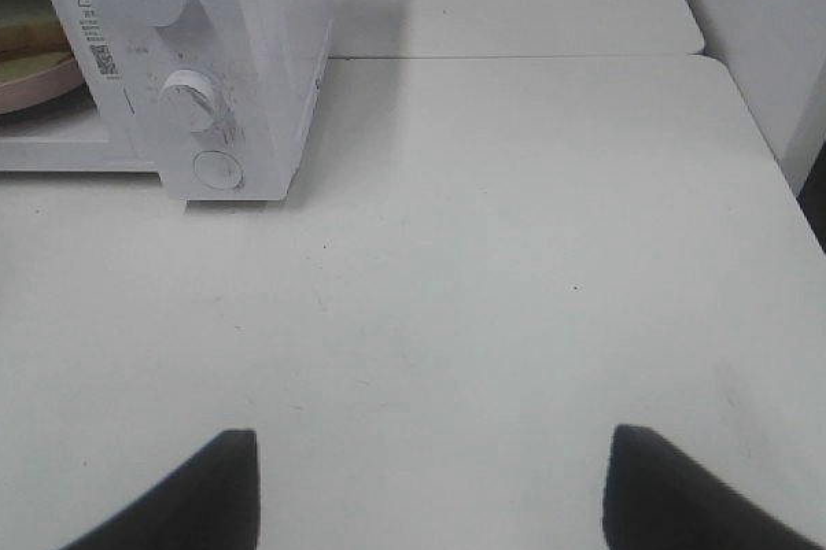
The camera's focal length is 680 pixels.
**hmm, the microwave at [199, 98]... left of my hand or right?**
Left

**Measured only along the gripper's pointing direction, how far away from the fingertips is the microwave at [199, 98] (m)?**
0.368 meters

